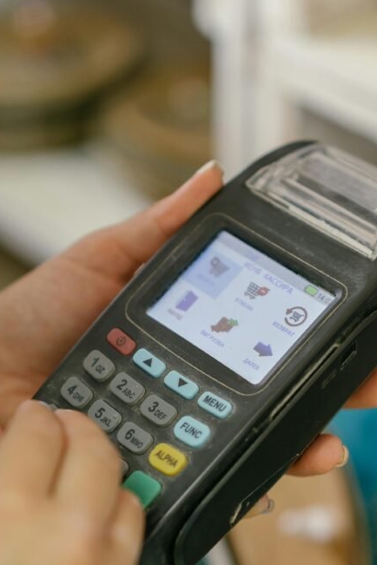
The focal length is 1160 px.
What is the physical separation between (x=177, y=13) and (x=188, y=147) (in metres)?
0.29

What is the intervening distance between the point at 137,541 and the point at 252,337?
0.13 m

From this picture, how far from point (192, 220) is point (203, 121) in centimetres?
57

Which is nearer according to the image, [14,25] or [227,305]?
[227,305]

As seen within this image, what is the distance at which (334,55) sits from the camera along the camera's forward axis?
84 centimetres

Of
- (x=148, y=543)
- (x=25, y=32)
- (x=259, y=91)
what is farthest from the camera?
(x=25, y=32)

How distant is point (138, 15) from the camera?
4.32 ft

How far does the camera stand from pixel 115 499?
409 millimetres

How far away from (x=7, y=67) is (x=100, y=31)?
0.12 metres

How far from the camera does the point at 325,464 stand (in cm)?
51

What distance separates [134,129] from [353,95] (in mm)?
331

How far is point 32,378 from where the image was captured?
2.03 ft

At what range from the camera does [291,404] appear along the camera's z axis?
1.57 feet

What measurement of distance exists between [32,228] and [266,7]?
35 centimetres

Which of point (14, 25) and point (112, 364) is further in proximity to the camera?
point (14, 25)

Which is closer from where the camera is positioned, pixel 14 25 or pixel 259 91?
pixel 259 91

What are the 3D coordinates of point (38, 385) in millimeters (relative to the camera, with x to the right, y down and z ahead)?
(-79, 55, 614)

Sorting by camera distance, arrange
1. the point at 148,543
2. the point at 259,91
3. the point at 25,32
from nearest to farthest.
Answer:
the point at 148,543, the point at 259,91, the point at 25,32

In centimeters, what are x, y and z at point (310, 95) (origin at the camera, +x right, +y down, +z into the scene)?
(9, -14, 87)

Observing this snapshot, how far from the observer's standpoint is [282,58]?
0.87 metres

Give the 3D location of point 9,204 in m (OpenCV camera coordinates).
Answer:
(-0.18, -0.08, 1.14)

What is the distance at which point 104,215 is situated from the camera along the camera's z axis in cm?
111

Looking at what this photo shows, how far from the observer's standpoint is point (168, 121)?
44.3 inches
